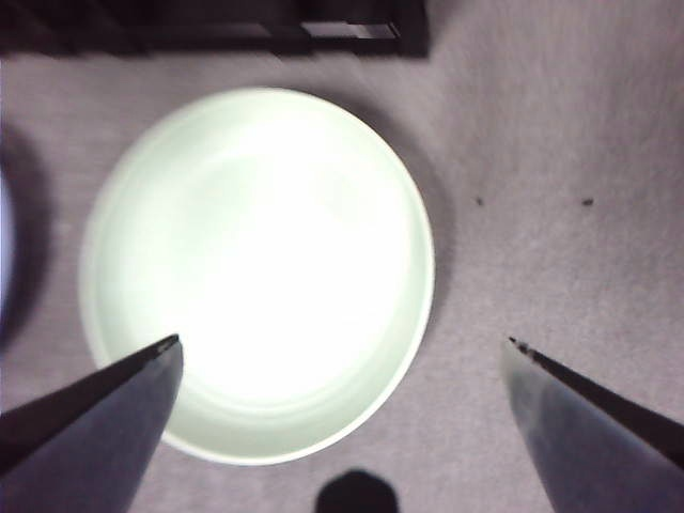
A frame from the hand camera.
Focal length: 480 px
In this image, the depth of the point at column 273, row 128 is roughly 28.8 centimeters.
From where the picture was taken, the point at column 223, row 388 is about 28.5 centimeters away.
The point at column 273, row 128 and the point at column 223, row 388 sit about 15.7 centimeters from each other.
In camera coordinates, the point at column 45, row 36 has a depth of 31.0 centimeters.
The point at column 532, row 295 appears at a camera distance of 25.1 centimeters.
